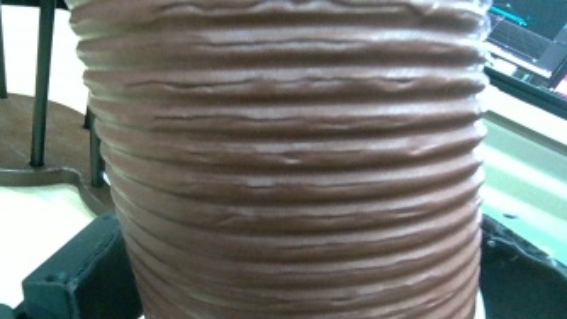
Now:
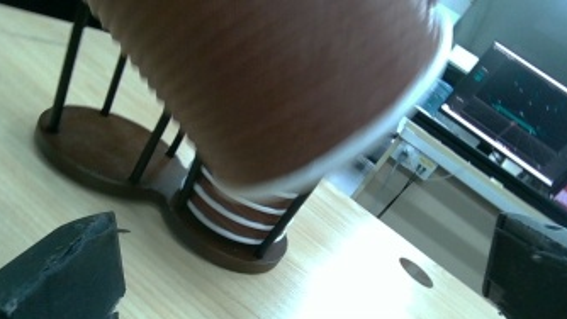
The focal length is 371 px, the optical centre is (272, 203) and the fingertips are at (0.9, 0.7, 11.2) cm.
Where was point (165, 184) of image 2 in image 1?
[79, 160]
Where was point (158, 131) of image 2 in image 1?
[41, 96]
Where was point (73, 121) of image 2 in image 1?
out of view
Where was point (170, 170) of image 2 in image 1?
[88, 144]
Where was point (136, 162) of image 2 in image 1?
[31, 140]
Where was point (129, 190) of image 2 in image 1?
[33, 176]
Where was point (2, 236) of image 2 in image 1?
out of view
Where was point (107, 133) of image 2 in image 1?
[4, 116]
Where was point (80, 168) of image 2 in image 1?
out of view
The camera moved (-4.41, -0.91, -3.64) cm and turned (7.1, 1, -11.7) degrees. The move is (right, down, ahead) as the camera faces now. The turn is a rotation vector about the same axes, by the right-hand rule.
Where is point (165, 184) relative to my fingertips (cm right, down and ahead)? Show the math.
Match in image 1: (79, 160)
Lens distortion: small
Without the rotation = (79, 160) rotated by (-7.1, -1, 11.7) degrees = (81, 167)
Disparity in x = 81 - 165 = -84 px
Pixels from centre = 81 - 272 = -191 px
Depth = (focal length * move right - pixels from centre * move ahead) / disparity = (371 * (-4.41) - (-191) * (-3.64)) / (-84) = (-1636.11 - 695.24) / (-84) = -2331.35 / (-84) = 27.8 cm
Right of the camera = (x - centre x) * depth / focal length = (165 - 272) * 27.8 / 371 = -8.0 cm
Down from the camera = (y - centre y) * depth / focal length = (184 - 203) * 27.8 / 371 = -1.4 cm
From the fingertips = (right, down, depth) - fingertips = (-8.0, -1.4, 27.8) - (0.9, 0.7, 11.2) = (-8.9, -2.1, 16.6) cm
Is that point where the fingertips would close? no
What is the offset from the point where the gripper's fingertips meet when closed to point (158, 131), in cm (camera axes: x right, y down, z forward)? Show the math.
Match in image 1: (41, 96)
Lens distortion: small
Without the rotation = (41, 96) rotated by (-7.1, -1, 11.7) degrees = (62, 100)
Disparity in x = 62 - 158 = -96 px
Pixels from centre = 62 - 272 = -210 px
Depth = (focal length * move right - pixels from centre * move ahead) / disparity = (371 * (-4.41) - (-210) * (-3.64)) / (-96) = (-1636.11 - 764.4) / (-96) = -2400.51 / (-96) = 25.0 cm
Right of the camera = (x - centre x) * depth / focal length = (158 - 272) * 25.0 / 371 = -7.7 cm
Down from the camera = (y - centre y) * depth / focal length = (131 - 203) * 25.0 / 371 = -4.9 cm
From the fingertips = (right, down, depth) - fingertips = (-7.7, -4.9, 25.0) - (0.9, 0.7, 11.2) = (-8.6, -5.6, 13.8) cm
Is that point where the fingertips would close? no
